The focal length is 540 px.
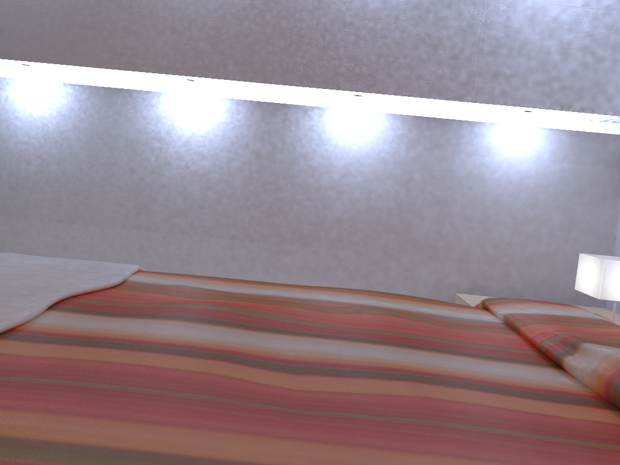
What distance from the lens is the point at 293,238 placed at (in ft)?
10.5

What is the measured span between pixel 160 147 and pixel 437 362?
246 centimetres

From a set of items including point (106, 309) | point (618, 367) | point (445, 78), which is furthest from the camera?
point (445, 78)

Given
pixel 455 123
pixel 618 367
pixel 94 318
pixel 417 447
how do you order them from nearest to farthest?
pixel 417 447 < pixel 618 367 < pixel 94 318 < pixel 455 123

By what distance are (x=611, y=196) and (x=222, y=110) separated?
2326 millimetres

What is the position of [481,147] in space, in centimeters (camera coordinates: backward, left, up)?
(-312, -100, 49)

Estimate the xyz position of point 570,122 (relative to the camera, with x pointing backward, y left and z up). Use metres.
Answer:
(-3.10, -1.50, 0.64)

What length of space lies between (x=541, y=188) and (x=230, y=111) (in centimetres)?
187

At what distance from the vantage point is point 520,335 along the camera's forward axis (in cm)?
152

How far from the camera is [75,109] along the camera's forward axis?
318cm

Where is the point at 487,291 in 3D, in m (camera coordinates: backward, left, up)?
(-3.19, -1.05, -0.35)

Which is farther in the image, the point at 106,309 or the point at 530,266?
the point at 530,266

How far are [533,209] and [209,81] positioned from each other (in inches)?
79.0

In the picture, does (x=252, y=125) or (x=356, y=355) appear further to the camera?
(x=252, y=125)

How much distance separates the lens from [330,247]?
3.20 meters

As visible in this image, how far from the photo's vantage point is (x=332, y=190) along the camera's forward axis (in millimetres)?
3172

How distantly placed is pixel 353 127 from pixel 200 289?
179cm

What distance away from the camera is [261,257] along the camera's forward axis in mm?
3218

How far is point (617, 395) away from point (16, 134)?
3.32 m

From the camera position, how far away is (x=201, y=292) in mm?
1606

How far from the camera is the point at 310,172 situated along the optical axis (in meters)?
3.17

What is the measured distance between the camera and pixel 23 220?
3.24m

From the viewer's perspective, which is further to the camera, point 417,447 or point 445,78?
point 445,78
